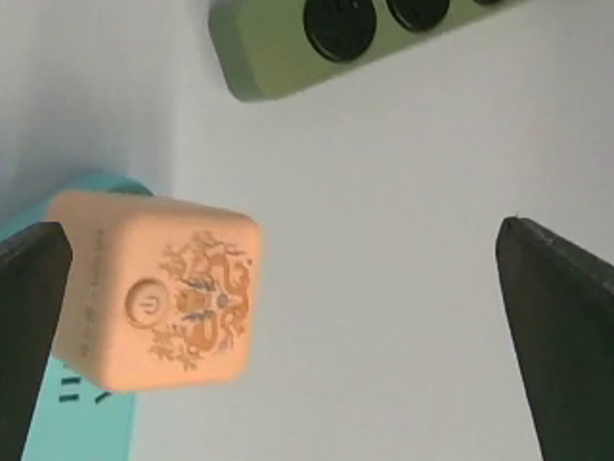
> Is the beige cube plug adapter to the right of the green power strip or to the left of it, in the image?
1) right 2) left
2
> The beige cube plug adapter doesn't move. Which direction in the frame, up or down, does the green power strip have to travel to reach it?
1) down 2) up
1
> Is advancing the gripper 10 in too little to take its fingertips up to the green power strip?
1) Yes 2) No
2
